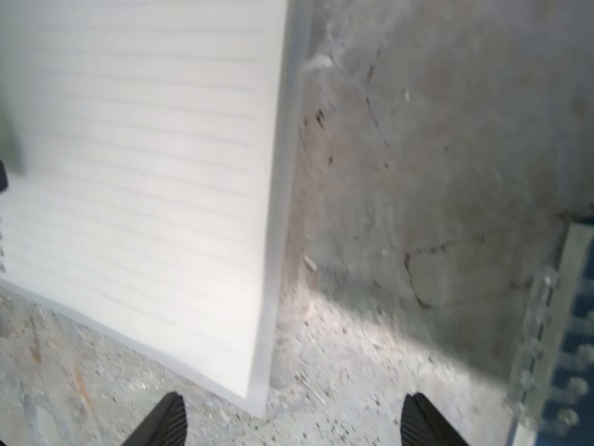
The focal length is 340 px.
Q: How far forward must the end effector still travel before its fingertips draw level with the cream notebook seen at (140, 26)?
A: In the gripper's forward direction, the gap from the tips to the cream notebook seen at (140, 26) measures 9.2 cm.
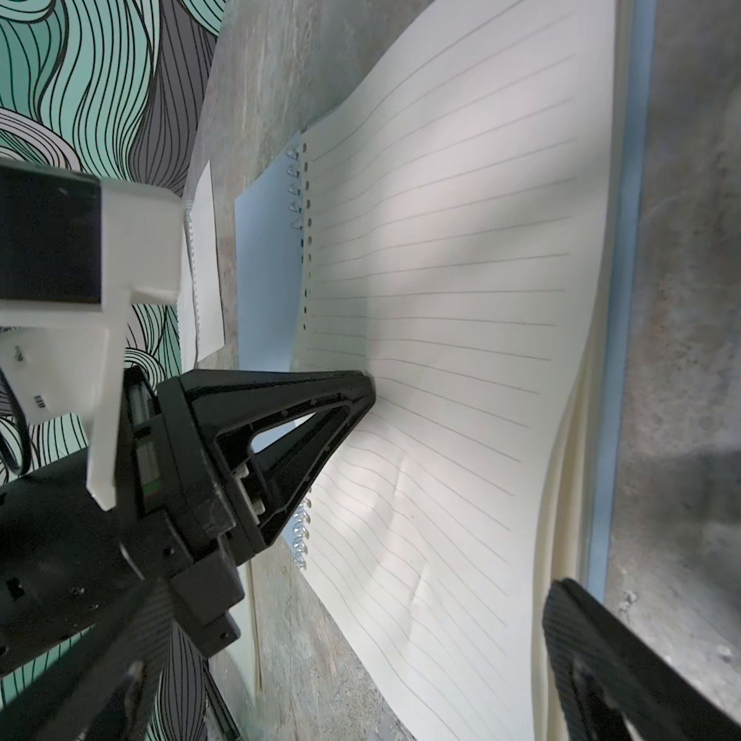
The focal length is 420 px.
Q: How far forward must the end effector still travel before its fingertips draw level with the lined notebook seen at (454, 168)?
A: In the gripper's forward direction, the gap from the tips to the lined notebook seen at (454, 168) measures 9.7 cm.
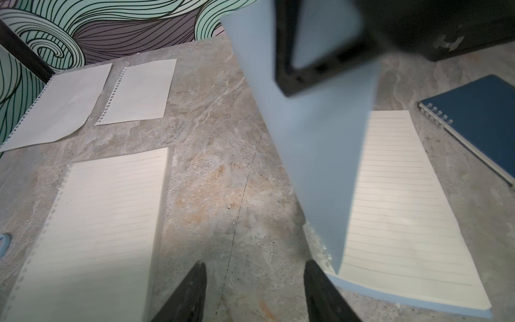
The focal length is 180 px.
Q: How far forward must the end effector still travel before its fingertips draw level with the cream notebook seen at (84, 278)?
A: In the gripper's forward direction, the gap from the tips to the cream notebook seen at (84, 278) measures 8.0 cm.
